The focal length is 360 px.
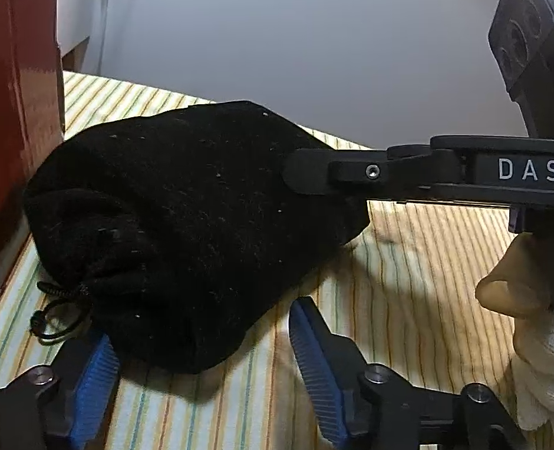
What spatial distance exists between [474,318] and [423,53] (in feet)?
1.533

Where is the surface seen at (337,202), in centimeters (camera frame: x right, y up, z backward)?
(2.4, 0.9, -14.3)

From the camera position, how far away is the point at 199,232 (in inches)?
3.59

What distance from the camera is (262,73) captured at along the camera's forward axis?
1.716 ft

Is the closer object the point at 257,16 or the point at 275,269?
the point at 275,269

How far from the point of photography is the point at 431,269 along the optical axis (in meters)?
0.170

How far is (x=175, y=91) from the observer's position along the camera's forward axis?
541mm

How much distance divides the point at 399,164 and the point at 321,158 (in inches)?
1.15

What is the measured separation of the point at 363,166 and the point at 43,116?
10.7cm

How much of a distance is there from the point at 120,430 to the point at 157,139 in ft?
0.287

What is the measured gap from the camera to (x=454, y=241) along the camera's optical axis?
7.57 inches

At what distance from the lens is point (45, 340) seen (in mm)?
90

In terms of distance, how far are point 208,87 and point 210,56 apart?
5.4cm

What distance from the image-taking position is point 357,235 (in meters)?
0.156

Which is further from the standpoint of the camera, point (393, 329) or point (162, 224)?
point (393, 329)

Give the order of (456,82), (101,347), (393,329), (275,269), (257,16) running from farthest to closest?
(456,82)
(257,16)
(393,329)
(275,269)
(101,347)

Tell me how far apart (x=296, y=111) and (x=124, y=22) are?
30.9 centimetres

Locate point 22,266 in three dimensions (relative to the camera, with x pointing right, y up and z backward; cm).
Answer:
(-8.6, -1.5, -10.1)

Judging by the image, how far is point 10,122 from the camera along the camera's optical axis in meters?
0.075

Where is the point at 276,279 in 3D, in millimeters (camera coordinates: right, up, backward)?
(0, -16, -110)

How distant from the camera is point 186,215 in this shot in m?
0.092

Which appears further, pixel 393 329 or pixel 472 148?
pixel 393 329

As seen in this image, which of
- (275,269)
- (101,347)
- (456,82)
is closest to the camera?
(101,347)
